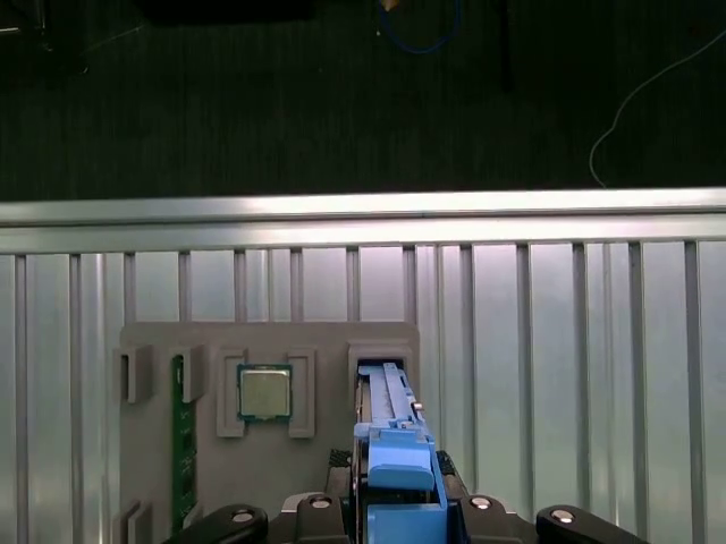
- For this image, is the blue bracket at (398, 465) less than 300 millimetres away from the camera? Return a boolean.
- true
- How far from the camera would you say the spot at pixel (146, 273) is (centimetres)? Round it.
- 31 centimetres
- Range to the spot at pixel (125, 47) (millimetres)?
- 1135 millimetres
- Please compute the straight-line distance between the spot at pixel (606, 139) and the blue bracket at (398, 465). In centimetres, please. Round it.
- 125 centimetres
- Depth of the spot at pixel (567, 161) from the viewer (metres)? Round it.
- 1.13 metres
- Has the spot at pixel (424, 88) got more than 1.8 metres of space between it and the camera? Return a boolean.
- false
